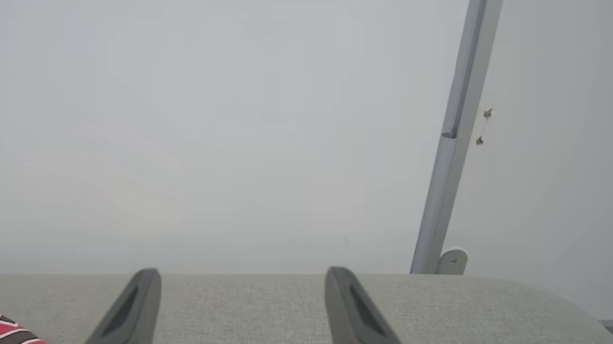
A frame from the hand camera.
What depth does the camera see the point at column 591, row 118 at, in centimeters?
68.0
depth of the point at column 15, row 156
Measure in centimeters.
50.2
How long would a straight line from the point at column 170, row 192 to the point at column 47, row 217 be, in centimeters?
18.9
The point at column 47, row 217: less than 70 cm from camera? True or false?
true
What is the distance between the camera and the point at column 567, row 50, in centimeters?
63.3
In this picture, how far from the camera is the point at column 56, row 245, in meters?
0.560
